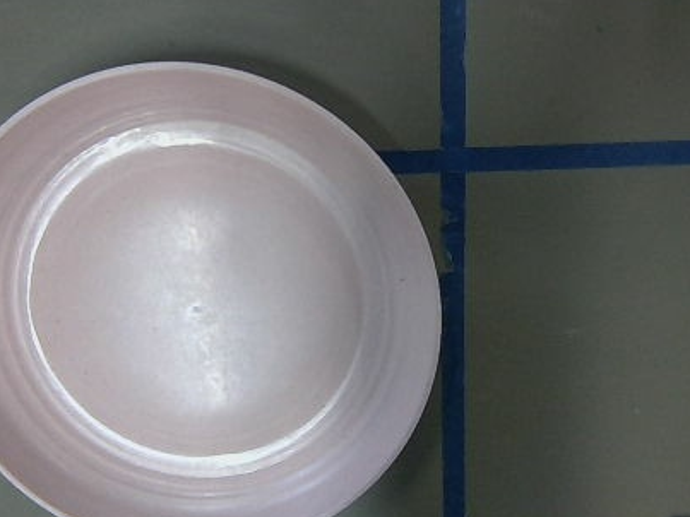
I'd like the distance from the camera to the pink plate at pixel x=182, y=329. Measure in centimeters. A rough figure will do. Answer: 34 cm or so.
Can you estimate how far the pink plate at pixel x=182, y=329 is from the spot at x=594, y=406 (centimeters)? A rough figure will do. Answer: Approximately 18 cm.
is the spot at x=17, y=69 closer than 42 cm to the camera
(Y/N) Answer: Y
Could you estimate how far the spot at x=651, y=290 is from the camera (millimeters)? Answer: It's 332 mm away.
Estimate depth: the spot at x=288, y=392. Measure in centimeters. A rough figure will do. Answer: The depth is 34 cm.
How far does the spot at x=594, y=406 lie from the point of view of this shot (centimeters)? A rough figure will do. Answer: The depth is 34 cm.
